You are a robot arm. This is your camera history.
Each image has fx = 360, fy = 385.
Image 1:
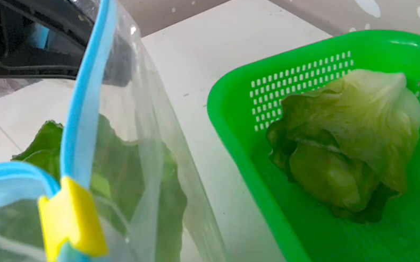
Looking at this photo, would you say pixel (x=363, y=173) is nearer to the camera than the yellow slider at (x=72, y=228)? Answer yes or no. No.
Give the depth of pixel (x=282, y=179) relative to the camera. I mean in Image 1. 18.8 inches.
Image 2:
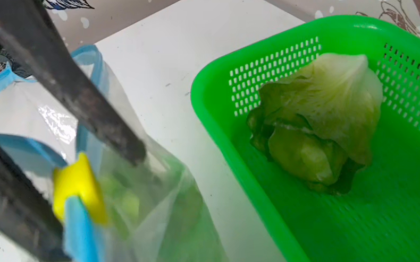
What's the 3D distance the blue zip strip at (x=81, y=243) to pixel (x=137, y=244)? 0.6 inches.
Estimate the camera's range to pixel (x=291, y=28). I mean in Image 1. 27.3 inches.
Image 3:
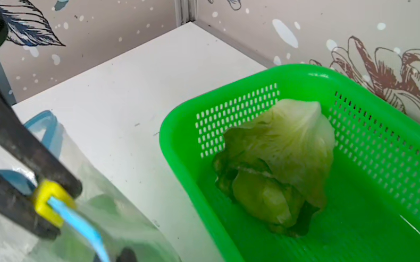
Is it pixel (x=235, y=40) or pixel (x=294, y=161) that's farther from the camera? Pixel (x=235, y=40).
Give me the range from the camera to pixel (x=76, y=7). 27.5 inches.
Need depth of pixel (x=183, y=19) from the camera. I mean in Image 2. 28.6 inches.
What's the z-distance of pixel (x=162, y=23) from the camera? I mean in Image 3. 34.5 inches.
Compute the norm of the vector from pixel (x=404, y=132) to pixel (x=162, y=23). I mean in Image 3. 22.2 inches.
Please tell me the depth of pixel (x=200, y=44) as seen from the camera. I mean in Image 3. 30.7 inches.
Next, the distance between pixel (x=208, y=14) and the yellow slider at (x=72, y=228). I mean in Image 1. 28.6 inches.
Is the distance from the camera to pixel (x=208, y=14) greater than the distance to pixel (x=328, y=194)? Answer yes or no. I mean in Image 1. Yes.
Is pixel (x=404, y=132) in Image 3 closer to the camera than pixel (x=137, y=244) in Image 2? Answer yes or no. No.
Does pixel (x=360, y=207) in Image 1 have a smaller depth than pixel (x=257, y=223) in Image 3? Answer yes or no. Yes.
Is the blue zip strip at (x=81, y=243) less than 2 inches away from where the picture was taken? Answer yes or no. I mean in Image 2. No.
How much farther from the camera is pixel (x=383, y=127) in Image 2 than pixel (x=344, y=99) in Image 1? 3.6 inches.
